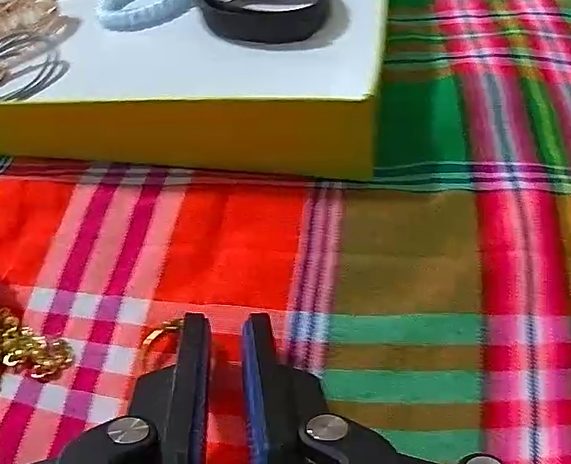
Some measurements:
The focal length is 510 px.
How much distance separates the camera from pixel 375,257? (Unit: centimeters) 14.5 cm.
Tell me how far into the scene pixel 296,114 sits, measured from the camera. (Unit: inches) 5.6 in.
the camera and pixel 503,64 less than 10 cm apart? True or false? False.
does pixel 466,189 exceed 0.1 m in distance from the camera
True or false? True.
